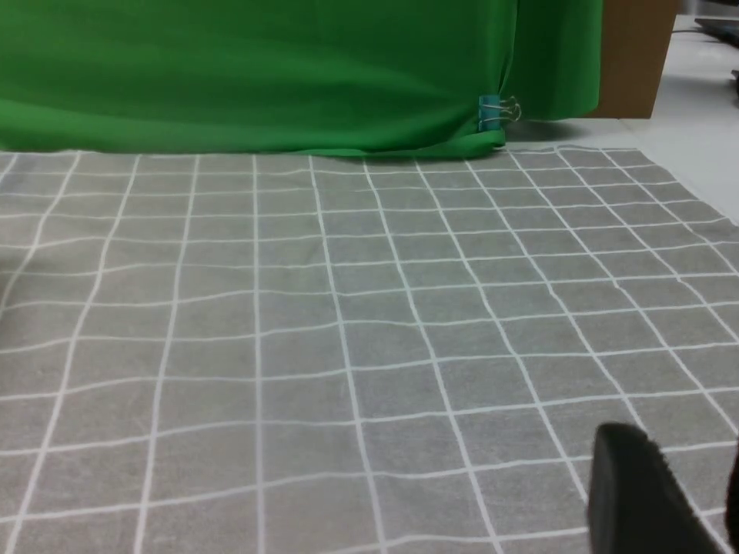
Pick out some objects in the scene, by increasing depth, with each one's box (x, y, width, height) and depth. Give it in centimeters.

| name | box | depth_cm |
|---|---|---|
| blue binder clip | [478, 95, 43, 37] | 61.9 |
| brown cardboard box | [587, 0, 91, 118] | 69.2 |

